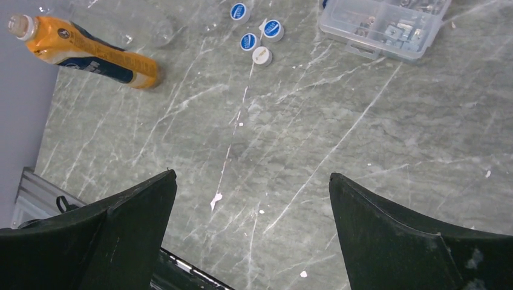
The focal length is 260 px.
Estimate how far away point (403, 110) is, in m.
0.341
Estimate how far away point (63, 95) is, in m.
0.612
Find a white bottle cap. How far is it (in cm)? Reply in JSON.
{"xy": [262, 54], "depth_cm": 41.0}
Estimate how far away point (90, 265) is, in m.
0.076
